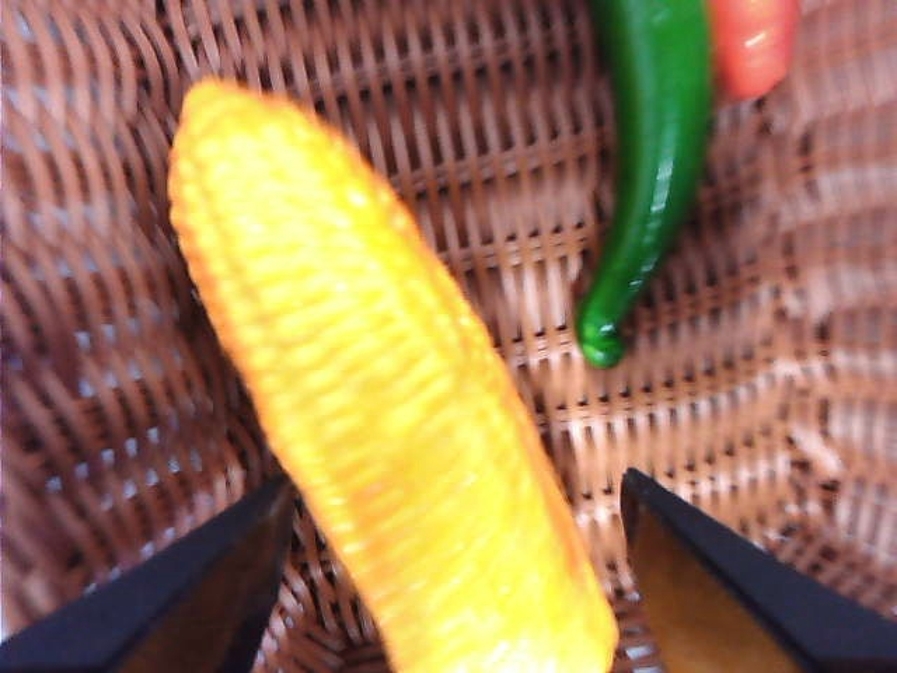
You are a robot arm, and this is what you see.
- Tell me the along-axis distance from the gripper's tips to the basket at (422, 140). Report lengths in inches.
- 2.0 inches
- Tell me the along-axis distance from the gripper's tips to the carrot. Report lengths in inches.
- 1.6 inches
- Tell me the along-axis distance from the gripper's tips to the green pepper. Report lengths in inches.
- 1.2 inches
- Give the straight-line distance between the corn and the tool tip. Report lengths in inches.
- 0.9 inches
- What side-to-side motion aligns the claw with the green pepper? Report lengths in inches.
- right: 1.5 inches
- left shift needed to align gripper with the carrot?
- nope
- Aligning with the basket. Lateral correction? Vertical correction? Report lengths in inches.
- left: 0.4 inches, then up: 2.4 inches
